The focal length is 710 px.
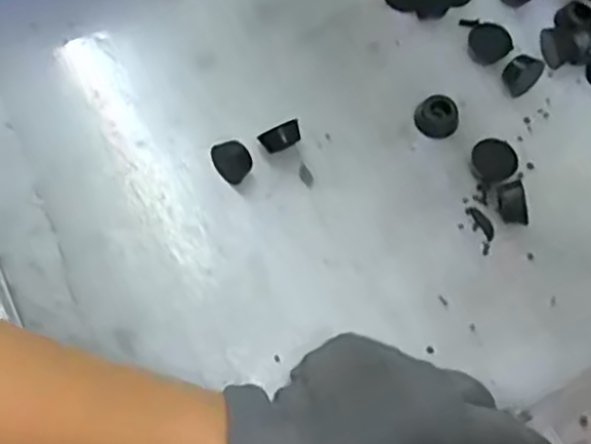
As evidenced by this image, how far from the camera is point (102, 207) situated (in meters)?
0.386

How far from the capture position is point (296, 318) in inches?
14.88

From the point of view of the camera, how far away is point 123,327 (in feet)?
1.209

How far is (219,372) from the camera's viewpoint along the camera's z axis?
0.364 metres

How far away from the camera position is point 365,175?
1.334 ft

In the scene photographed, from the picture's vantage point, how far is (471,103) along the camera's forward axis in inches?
16.49

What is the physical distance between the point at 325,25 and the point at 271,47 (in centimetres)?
3.7

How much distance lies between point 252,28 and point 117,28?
0.084m

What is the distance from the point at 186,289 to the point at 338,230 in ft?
0.294

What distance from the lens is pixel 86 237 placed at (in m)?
0.381

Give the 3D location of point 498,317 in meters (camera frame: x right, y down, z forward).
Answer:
(0.103, 0.048, 0.380)

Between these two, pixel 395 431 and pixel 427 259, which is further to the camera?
pixel 427 259

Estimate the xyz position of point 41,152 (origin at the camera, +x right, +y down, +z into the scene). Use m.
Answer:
(-0.147, -0.040, 0.396)

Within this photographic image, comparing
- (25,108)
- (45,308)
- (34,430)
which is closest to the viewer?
(34,430)

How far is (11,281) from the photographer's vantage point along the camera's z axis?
14.48 inches

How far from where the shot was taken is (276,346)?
37.1 centimetres

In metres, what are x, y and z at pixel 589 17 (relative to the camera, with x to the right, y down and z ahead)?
(0.173, -0.121, 0.425)

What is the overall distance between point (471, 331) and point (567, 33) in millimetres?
185

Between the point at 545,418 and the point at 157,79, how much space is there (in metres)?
0.276

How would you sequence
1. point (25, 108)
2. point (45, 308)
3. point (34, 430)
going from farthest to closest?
point (25, 108)
point (45, 308)
point (34, 430)

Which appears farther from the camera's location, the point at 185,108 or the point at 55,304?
the point at 185,108

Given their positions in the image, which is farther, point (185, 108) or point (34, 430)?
point (185, 108)

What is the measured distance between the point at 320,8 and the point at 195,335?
0.703 ft
